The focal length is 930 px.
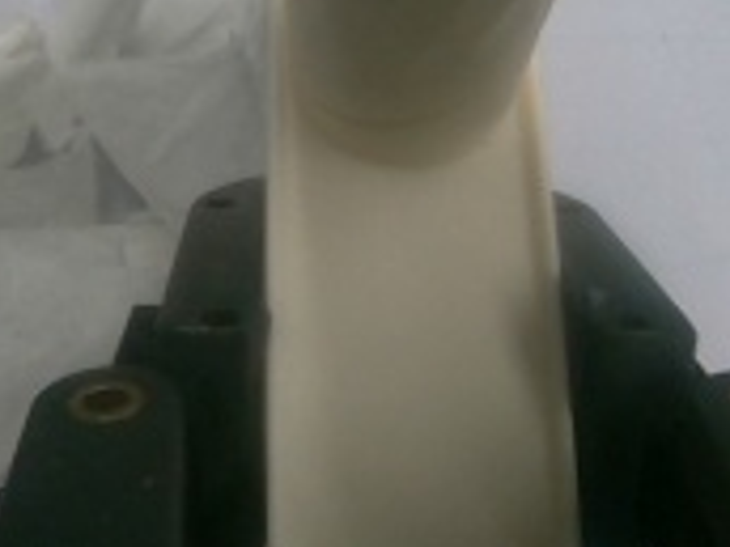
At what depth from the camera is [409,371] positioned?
0.09 metres

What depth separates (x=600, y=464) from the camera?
8.2 cm

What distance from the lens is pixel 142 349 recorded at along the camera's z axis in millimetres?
81

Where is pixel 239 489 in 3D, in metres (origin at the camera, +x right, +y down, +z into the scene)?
(-0.011, 0.019, 0.080)

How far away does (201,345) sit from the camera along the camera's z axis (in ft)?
0.26

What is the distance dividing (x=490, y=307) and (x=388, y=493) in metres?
0.02

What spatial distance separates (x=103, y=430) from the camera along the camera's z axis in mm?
69

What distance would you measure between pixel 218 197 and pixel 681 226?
0.469 ft

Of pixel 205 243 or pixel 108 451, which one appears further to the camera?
pixel 205 243

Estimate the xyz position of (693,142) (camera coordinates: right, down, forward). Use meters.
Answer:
(0.081, -0.033, 0.232)

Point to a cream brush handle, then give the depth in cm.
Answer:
(409, 426), 8.3 cm

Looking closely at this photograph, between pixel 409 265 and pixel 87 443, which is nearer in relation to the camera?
pixel 87 443

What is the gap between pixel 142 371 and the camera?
76 millimetres

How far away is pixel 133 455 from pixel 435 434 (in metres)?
0.03

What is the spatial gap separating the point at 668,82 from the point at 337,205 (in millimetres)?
170

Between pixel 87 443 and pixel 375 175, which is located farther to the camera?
pixel 375 175

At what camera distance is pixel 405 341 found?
0.283 feet

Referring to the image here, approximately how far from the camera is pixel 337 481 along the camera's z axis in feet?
0.26
